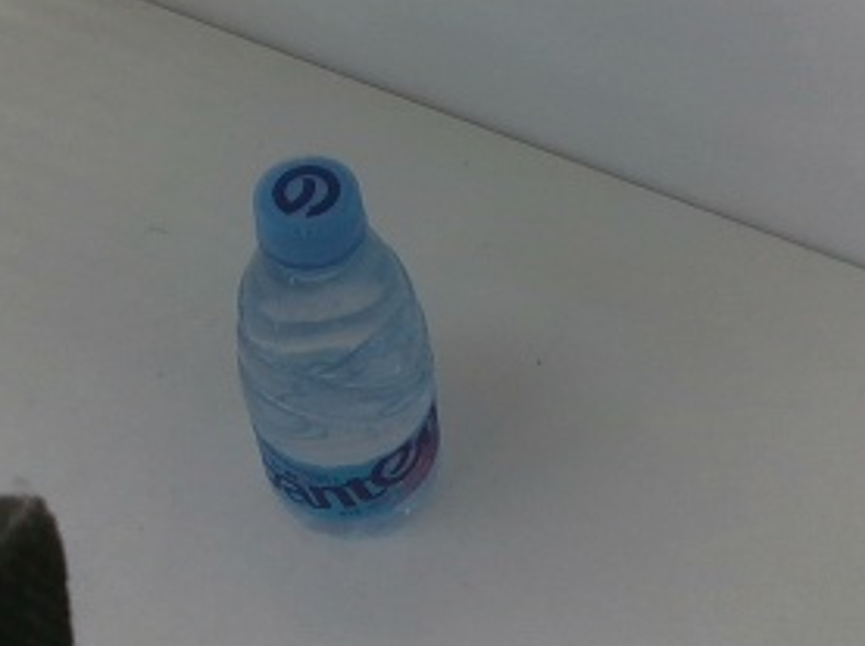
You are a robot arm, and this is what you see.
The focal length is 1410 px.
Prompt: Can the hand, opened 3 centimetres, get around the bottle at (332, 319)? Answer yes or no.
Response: No

